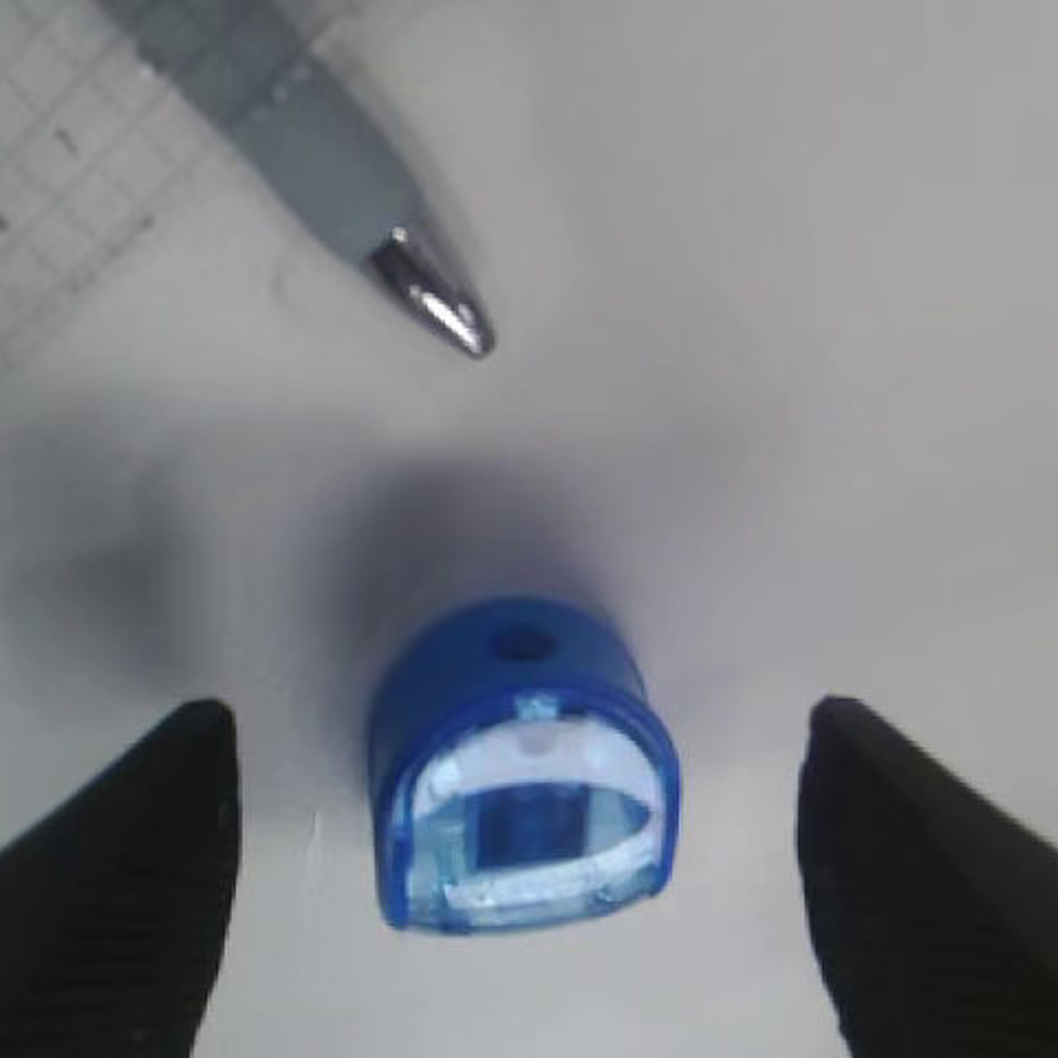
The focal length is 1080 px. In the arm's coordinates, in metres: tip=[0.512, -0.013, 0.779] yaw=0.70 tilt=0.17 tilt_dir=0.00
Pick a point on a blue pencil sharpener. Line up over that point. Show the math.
Blue pencil sharpener: at (523, 759)
Going straight down, the gripper lands at: (523, 778)
Gap right in the picture ≈ 0.000 m
Gap up in the picture ≈ 0.004 m
Picture right, in the arm's axes = (cos(yaw), sin(yaw)) = (cos(0.70), sin(0.70)) = (0.765, 0.644)
Picture up, in the arm's axes = (-sin(yaw), cos(yaw)) = (-0.644, 0.765)
Move = gap right · picture right + gap up · picture up = 0.000 · (0.765, 0.644) + 0.004 · (-0.644, 0.765) = (-0.003, 0.003) m
Target = tip + move = (0.512, -0.013) + (-0.003, 0.003) = (0.509, -0.010) m
Distance to move = √((-0.003)² + 0.003²) = 0.004 m
Lined up before moving (within 0.02 m)? 0.004 < 0.02, so yes
